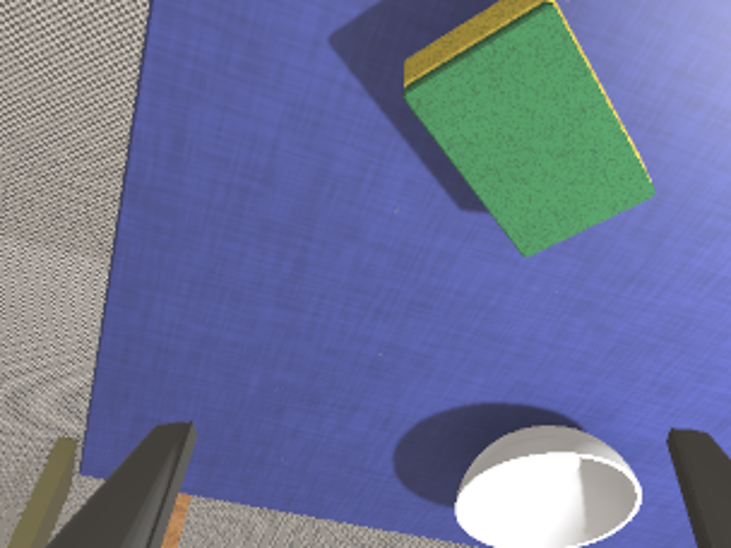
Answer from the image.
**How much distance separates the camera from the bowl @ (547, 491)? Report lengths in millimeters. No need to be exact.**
486 mm

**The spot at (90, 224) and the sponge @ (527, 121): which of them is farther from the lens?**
The spot at (90, 224)

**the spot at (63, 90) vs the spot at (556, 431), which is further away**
The spot at (63, 90)

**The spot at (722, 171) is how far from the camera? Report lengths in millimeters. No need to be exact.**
313 mm

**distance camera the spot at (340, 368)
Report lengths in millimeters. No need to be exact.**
422 mm

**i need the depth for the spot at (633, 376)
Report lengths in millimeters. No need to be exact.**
413 mm

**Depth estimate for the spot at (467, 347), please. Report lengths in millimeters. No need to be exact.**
404 mm

